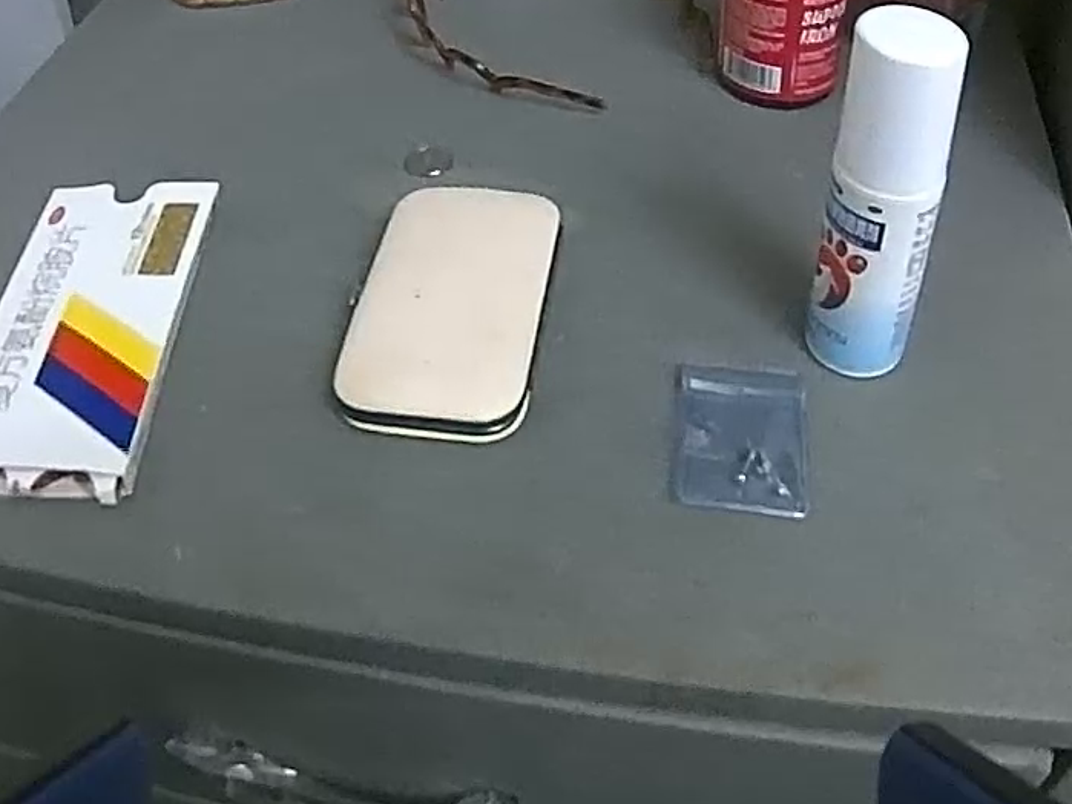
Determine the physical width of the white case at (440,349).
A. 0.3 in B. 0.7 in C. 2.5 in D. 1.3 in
C
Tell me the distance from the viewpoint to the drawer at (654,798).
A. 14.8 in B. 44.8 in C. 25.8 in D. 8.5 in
A
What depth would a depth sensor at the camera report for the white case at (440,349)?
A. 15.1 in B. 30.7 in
A
